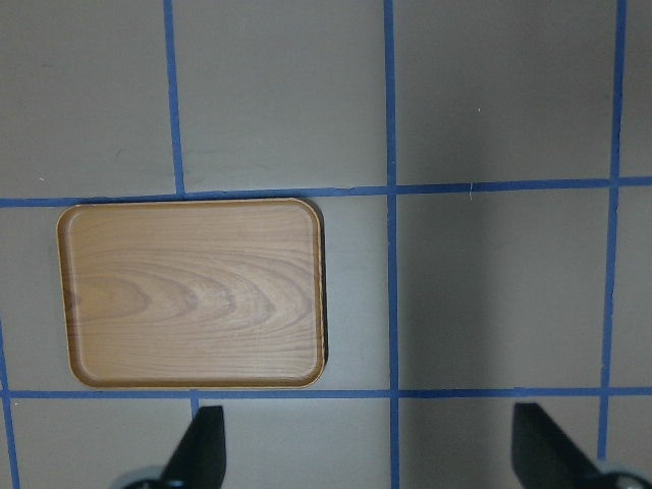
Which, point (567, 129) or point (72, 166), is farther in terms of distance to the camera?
point (72, 166)

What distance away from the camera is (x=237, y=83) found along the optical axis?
52.5 centimetres

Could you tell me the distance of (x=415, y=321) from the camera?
0.545 meters

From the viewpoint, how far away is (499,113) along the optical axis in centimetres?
51.2

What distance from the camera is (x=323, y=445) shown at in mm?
570

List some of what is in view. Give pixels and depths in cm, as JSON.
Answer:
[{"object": "tray", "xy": [195, 295], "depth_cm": 55.5}]

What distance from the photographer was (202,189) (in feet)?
1.776

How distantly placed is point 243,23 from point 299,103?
10.5 cm

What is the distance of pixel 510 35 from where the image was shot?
50.1 centimetres

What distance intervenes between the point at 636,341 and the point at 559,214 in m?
0.172

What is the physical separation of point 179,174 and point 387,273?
0.866ft

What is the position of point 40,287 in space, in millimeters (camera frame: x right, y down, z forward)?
(-350, 53, 567)

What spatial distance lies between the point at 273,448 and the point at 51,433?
28.2 centimetres

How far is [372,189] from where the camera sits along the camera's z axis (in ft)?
1.739

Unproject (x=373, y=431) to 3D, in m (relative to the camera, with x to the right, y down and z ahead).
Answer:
(0.051, 0.225, 0.564)

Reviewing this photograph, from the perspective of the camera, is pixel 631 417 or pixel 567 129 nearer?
pixel 567 129

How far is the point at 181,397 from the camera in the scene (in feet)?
1.881
